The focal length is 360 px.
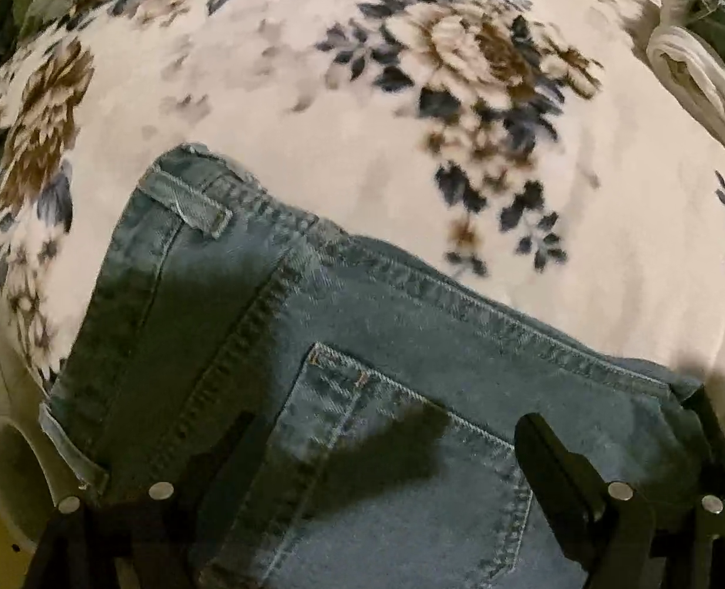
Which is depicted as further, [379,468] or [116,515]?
[379,468]

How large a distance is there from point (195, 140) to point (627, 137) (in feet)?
0.949

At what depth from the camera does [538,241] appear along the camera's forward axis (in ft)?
0.568

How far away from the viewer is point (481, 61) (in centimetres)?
18.8

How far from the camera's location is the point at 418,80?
0.182m

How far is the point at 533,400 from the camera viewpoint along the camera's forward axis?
0.153m

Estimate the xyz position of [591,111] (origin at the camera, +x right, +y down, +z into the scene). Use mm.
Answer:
(156, -133, 191)

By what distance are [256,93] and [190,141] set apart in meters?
0.048

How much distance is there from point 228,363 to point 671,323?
0.262 meters

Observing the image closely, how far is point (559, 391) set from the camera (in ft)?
0.514

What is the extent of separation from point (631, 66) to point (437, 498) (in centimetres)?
37.3

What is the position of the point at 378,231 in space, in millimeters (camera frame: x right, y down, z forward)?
(8, -31, 174)

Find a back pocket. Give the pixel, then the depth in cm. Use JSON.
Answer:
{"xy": [386, 506], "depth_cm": 13.5}

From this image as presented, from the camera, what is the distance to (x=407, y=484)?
5.46 inches

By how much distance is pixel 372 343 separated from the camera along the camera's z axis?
0.154 metres

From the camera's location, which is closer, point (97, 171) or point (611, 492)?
point (611, 492)

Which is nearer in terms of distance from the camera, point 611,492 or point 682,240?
point 611,492

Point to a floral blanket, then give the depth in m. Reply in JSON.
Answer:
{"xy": [327, 95], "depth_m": 0.181}

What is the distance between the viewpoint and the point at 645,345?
17.0 cm
